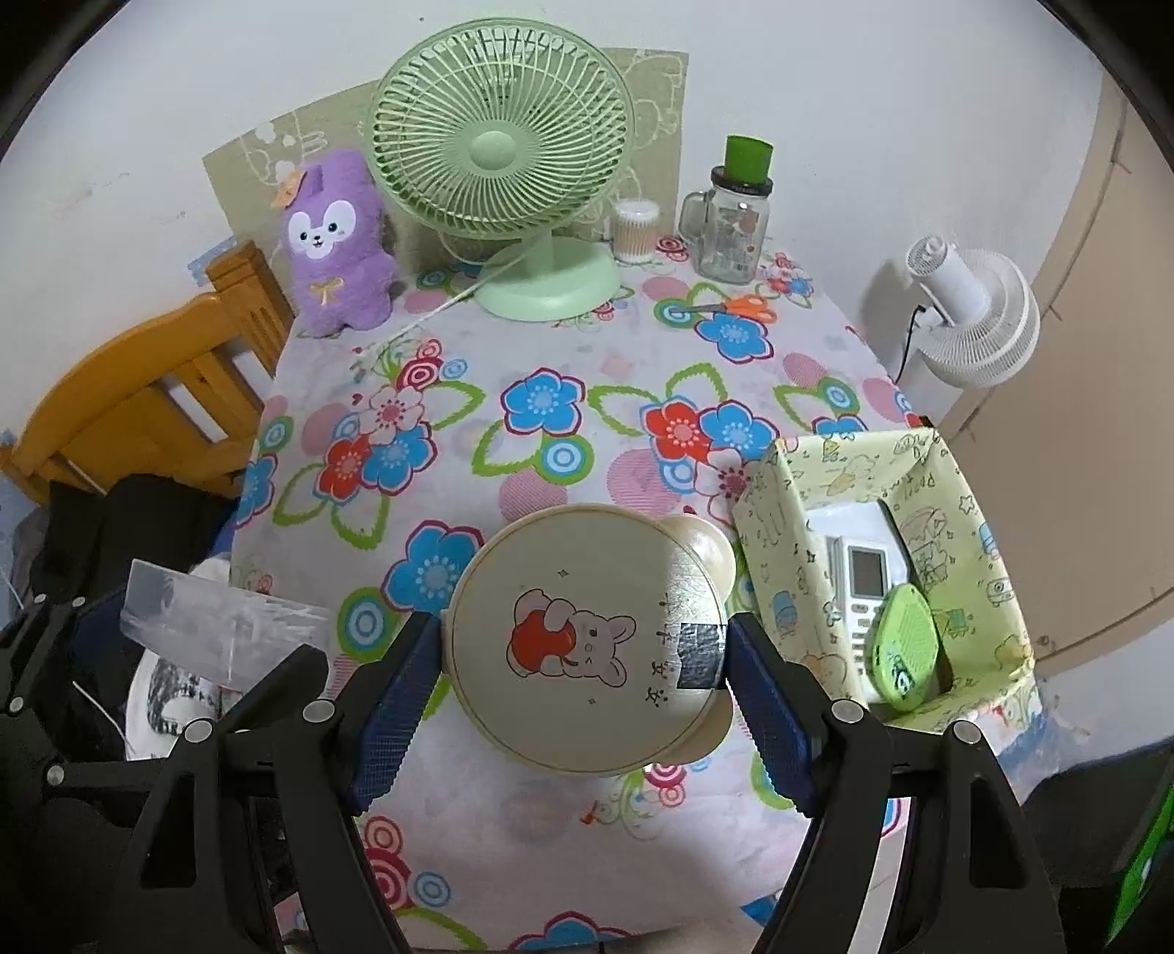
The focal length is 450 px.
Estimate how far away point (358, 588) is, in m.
0.317
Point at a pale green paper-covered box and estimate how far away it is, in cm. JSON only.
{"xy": [947, 485], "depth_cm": 24.6}
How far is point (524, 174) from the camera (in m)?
0.281
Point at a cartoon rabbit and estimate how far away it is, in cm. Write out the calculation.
Location: (580, 646)
Edge pixels: (512, 629), (615, 648)
Apparent size = sqrt((615 - 512)**2 + (648 - 629)**2) = 105 px
True size ~ 2.6 cm
Distance from the camera = focal length * true size / apparent size = 450 * 2.6 / 105 = 11.1 cm
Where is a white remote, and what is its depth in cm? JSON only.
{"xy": [863, 580], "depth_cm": 27.6}
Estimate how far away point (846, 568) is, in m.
0.281
